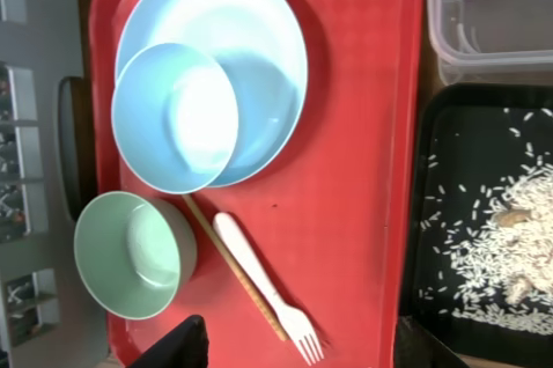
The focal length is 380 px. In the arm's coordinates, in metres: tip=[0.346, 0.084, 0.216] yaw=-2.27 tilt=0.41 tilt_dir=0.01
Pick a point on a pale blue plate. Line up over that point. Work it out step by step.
Pale blue plate: pixel (235, 22)
Spot straight below the gripper: (375, 207)
Error right in the image ≈ -0.121 m
Error up in the image ≈ 0.153 m
Image right, in the arm's axes = (cos(yaw), sin(yaw)) = (cos(-2.27), sin(-2.27)) = (-0.644, -0.765)
Image up, in the arm's axes = (-sin(yaw), cos(yaw)) = (0.765, -0.644)
Move = error right × image right + error up × image up = -0.121 × (-0.644, -0.765) + 0.153 × (0.765, -0.644) = (0.195, -0.006) m
New position = tip + move = (0.346, 0.084) + (0.195, -0.006) = (0.541, 0.078) m
Length of the move = √(0.195² + (-0.006)²) = 0.195 m
Lined up before moving (within 0.02 m)? 0.195 ≥ 0.02, so no
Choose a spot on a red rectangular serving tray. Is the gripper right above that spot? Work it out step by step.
Red rectangular serving tray: pixel (319, 210)
Spot straight below the gripper: (375, 207)
Error right in the image ≈ -0.047 m
Error up in the image ≈ -0.004 m
Image right, in the arm's axes = (cos(yaw), sin(yaw)) = (cos(-2.27), sin(-2.27)) = (-0.644, -0.765)
Image up, in the arm's axes = (-sin(yaw), cos(yaw)) = (0.765, -0.644)
Move = error right × image right + error up × image up = -0.047 × (-0.644, -0.765) + (-0.004) × (0.765, -0.644) = (0.027, 0.039) m
New position = tip + move = (0.346, 0.084) + (0.027, 0.039) = (0.373, 0.123) m
Length of the move = √(0.027² + 0.039²) = 0.047 m
Lined up (within 0.02 m)? 0.047 ≥ 0.02, so no
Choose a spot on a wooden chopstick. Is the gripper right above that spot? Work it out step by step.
Wooden chopstick: pixel (250, 288)
Spot straight below the gripper: (375, 207)
Error right in the image ≈ -0.111 m
Error up in the image ≈ -0.080 m
Image right, in the arm's axes = (cos(yaw), sin(yaw)) = (cos(-2.27), sin(-2.27)) = (-0.644, -0.765)
Image up, in the arm's axes = (-sin(yaw), cos(yaw)) = (0.765, -0.644)
Move = error right × image right + error up × image up = -0.111 × (-0.644, -0.765) + (-0.080) × (0.765, -0.644) = (0.010, 0.136) m
New position = tip + move = (0.346, 0.084) + (0.010, 0.136) = (0.356, 0.220) m
Length of the move = √(0.010² + 0.136²) = 0.136 m
Lined up (within 0.02 m)? 0.136 ≥ 0.02, so no
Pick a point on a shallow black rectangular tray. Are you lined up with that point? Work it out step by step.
Shallow black rectangular tray: pixel (479, 154)
Spot straight below the gripper: (375, 207)
Error right in the image ≈ 0.074 m
Error up in the image ≈ 0.044 m
Image right, in the arm's axes = (cos(yaw), sin(yaw)) = (cos(-2.27), sin(-2.27)) = (-0.644, -0.765)
Image up, in the arm's axes = (-sin(yaw), cos(yaw)) = (0.765, -0.644)
Move = error right × image right + error up × image up = 0.074 × (-0.644, -0.765) + 0.044 × (0.765, -0.644) = (-0.014, -0.085) m
New position = tip + move = (0.346, 0.084) + (-0.014, -0.085) = (0.332, -0.001) m
Length of the move = √((-0.014)² + (-0.085)²) = 0.086 m
Lined up (within 0.02 m)? 0.086 ≥ 0.02, so no
